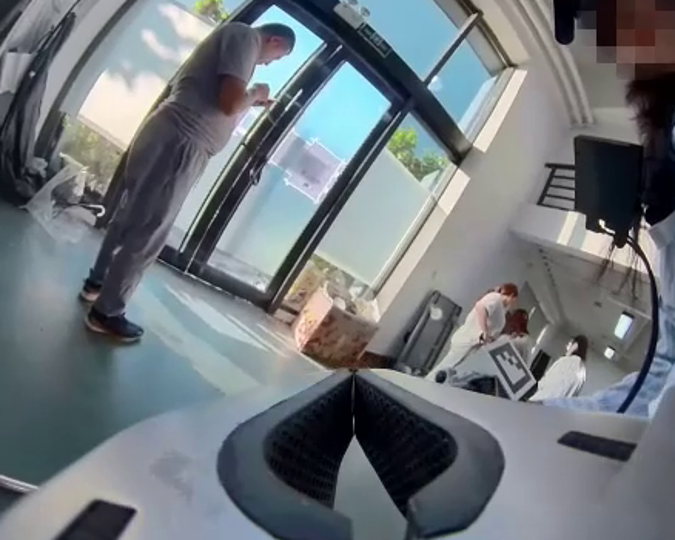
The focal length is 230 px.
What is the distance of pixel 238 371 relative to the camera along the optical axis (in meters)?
1.24

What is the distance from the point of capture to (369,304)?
86.42 inches

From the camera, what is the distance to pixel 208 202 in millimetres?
1631

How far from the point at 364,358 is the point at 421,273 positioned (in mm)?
1030

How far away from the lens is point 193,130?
0.72 m

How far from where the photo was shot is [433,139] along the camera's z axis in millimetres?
2113

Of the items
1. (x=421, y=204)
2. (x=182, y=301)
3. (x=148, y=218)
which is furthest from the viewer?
(x=421, y=204)

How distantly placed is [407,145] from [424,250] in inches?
41.54

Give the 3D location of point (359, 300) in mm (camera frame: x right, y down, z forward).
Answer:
(207, 281, 2152)

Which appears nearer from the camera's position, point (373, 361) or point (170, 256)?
point (170, 256)

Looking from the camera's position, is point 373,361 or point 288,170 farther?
point 373,361

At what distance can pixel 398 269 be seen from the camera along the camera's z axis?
2324 millimetres

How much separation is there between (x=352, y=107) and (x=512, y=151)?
1.98m

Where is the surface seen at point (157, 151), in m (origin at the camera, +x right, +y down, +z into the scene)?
(-0.673, -0.427, 0.691)

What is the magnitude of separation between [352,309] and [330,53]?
2.20 m

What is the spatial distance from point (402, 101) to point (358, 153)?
700 millimetres

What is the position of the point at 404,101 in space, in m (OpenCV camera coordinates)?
(0.617, -1.583, 1.826)

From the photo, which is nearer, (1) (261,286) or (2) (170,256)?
(2) (170,256)

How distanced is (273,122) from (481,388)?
1.98 meters

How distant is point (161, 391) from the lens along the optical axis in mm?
812

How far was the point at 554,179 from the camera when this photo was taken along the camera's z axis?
92.97 inches

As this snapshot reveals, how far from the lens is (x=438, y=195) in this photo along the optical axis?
7.498 feet

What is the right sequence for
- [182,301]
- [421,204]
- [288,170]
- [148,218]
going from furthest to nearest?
[421,204], [288,170], [182,301], [148,218]
